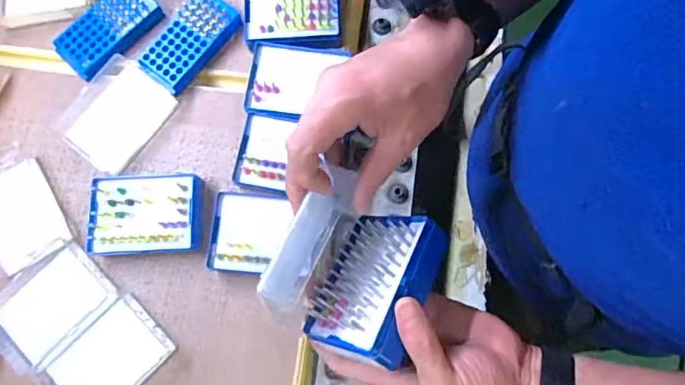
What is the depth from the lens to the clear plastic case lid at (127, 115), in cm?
55.9
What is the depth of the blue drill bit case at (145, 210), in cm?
52.4
